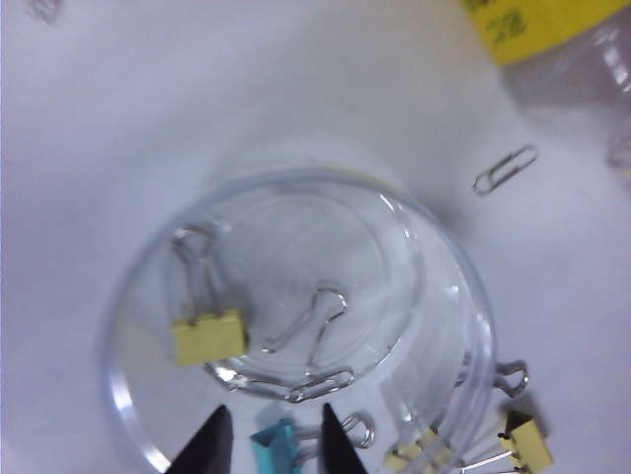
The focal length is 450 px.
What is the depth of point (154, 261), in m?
0.17
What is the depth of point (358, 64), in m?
0.16
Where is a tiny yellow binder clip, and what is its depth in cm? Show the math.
Position in the image: (207, 336)
Edges: (191, 226), (213, 359)
Apparent size = √((213 - 191)² + (359 - 226)²) = 135 px
Physical size ≈ 4.9 cm
Distance from the camera = focal length × physical size / apparent size = 450 × 4.9 / 135 = 16.3 cm
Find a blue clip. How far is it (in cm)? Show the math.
Position in the image: (274, 446)
Edges: (255, 454), (296, 445)
Apparent size = √((296 - 255)² + (454 - 445)²) = 42 px
Physical size ≈ 1.7 cm
Distance from the camera = focal length × physical size / apparent size = 450 × 1.7 / 42 = 18.2 cm
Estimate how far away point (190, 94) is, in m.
0.16
